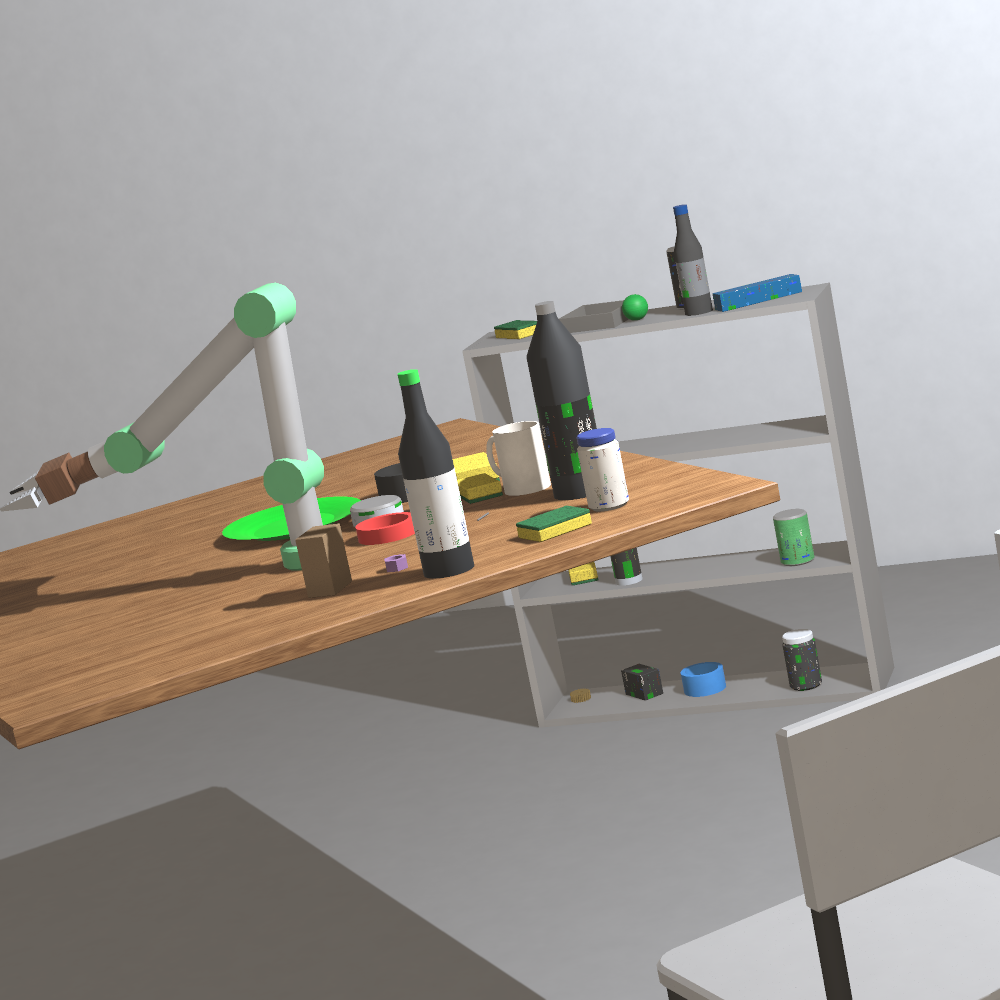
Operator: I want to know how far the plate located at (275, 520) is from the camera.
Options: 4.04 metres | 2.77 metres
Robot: 4.04 metres
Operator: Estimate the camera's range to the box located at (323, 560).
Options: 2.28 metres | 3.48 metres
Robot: 3.48 metres
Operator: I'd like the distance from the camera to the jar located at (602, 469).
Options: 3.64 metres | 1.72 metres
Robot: 3.64 metres
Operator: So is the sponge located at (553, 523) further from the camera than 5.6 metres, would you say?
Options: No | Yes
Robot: No
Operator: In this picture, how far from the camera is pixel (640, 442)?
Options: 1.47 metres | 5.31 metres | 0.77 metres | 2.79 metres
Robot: 5.31 metres
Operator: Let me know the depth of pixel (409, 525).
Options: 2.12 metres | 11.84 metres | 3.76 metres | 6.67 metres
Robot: 3.76 metres
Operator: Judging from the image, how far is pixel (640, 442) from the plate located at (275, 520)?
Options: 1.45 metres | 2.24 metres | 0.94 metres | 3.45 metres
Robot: 1.45 metres
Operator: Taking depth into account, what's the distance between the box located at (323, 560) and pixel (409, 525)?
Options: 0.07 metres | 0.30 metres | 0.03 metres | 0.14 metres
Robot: 0.30 metres
